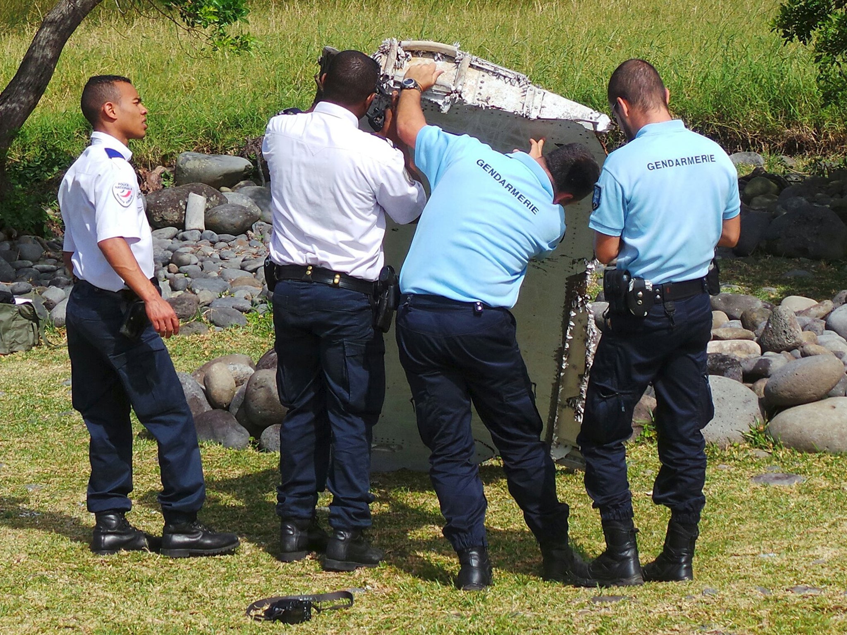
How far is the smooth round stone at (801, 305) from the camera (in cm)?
1596.9
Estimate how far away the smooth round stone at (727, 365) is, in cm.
1250.0
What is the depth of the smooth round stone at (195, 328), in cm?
1679.7
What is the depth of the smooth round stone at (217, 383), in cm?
1243.7
